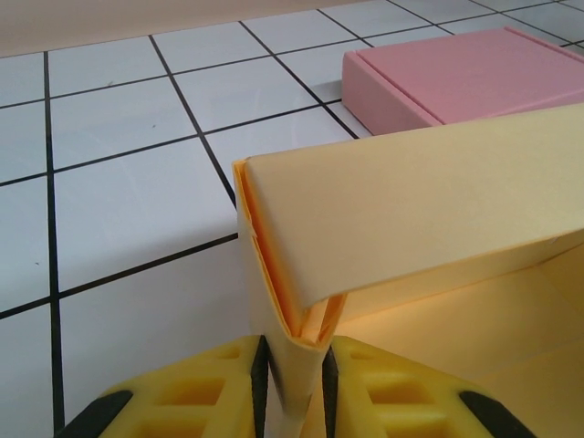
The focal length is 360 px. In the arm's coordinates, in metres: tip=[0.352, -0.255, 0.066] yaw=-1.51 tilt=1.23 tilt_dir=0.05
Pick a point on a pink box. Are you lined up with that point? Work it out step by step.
Pink box: at (485, 73)
Where the gripper would land if lowered straight down: (295, 352)
Offset right in the image ~ 0.128 m
Offset up in the image ~ 0.196 m
Image right, in the arm's axes = (cos(yaw), sin(yaw)) = (cos(-1.51), sin(-1.51)) = (0.061, -0.998)
Image up, in the arm's axes = (-sin(yaw), cos(yaw)) = (0.998, 0.061)
Move = offset right * image right + offset up * image up = 0.128 * (0.061, -0.998) + 0.196 * (0.998, 0.061) = (0.203, -0.116) m
Goal = tip + move = (0.352, -0.255) + (0.203, -0.116) = (0.555, -0.371) m
Distance to move = sqrt(0.203**2 + (-0.116)**2) = 0.234 m
Lined up (within 0.02 m)? 0.234 >= 0.02, so no
